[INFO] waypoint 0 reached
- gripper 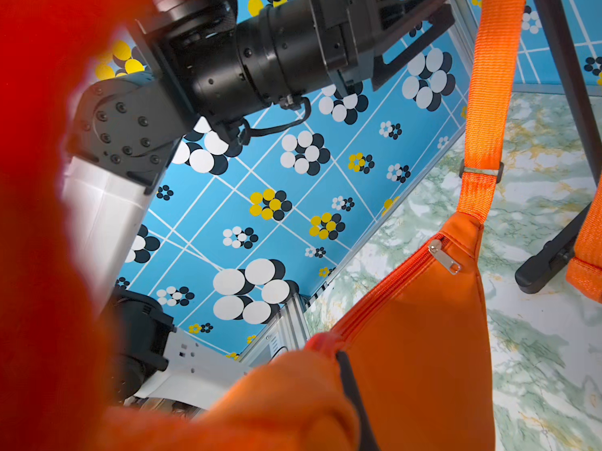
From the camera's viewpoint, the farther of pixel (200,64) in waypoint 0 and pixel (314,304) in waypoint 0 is pixel (314,304) in waypoint 0.
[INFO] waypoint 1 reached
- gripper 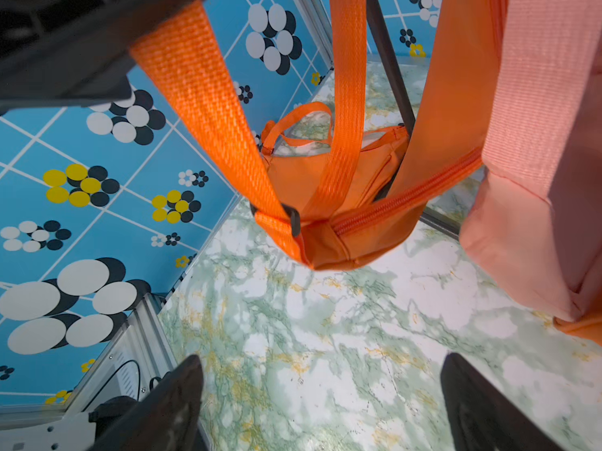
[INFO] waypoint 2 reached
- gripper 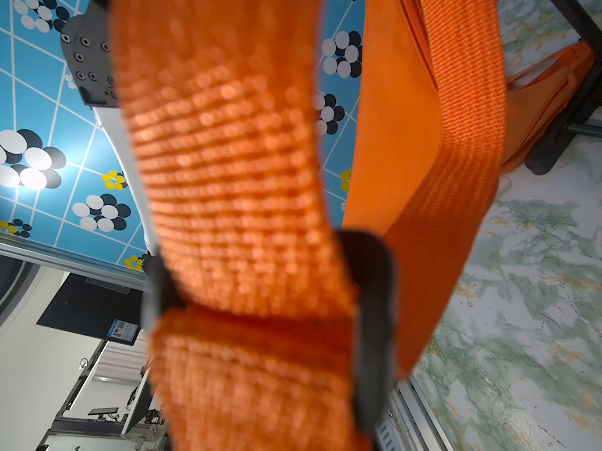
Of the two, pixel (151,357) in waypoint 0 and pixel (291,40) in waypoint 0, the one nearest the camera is pixel (291,40) in waypoint 0.
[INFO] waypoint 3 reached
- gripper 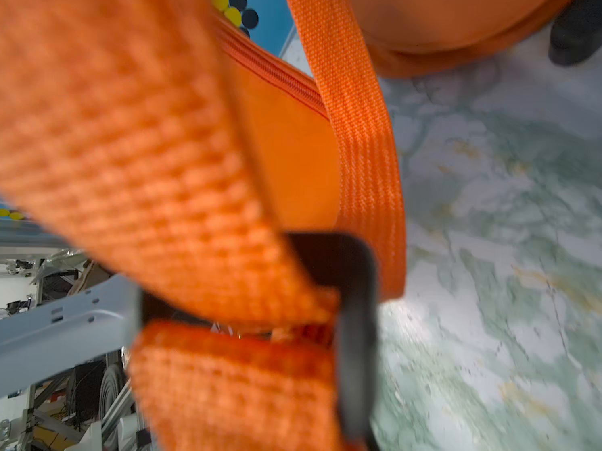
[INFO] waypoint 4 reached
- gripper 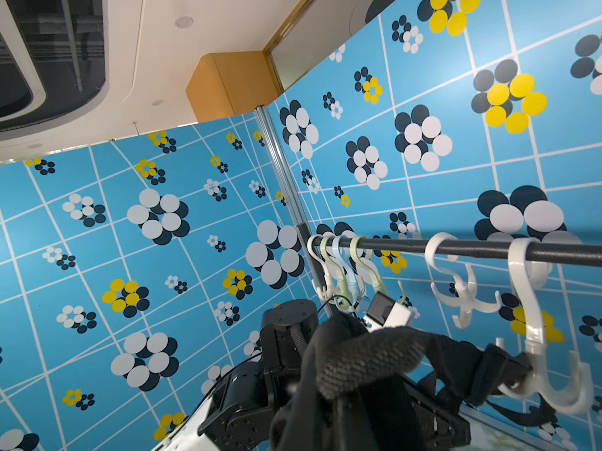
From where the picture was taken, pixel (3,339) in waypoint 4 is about 60.9 cm away.
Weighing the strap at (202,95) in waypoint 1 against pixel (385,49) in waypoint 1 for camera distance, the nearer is the strap at (202,95) in waypoint 1.
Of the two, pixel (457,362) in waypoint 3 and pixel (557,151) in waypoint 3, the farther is pixel (457,362) in waypoint 3.
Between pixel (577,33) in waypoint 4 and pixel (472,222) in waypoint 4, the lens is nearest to pixel (577,33) in waypoint 4.
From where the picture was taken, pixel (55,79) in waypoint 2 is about 56.6 cm away.
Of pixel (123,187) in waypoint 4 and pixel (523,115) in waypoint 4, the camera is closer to pixel (523,115) in waypoint 4.
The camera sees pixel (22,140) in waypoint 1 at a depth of 44.0 cm.
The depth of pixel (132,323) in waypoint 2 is 89.8 cm.
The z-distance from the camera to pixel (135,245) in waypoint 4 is 73.8 cm.
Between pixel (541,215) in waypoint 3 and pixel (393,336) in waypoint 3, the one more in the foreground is pixel (541,215) in waypoint 3.
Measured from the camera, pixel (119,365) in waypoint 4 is 71.6 cm away.
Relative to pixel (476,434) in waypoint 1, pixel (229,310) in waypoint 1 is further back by 42.7 cm.
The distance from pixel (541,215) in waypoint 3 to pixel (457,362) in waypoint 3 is 12.5 cm.
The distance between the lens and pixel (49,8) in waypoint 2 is 51.8 cm.
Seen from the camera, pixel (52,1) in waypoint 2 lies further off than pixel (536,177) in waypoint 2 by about 13.3 cm.
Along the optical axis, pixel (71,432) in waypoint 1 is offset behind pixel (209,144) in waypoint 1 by 26.8 cm.
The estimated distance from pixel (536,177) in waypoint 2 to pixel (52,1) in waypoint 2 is 88.4 cm.
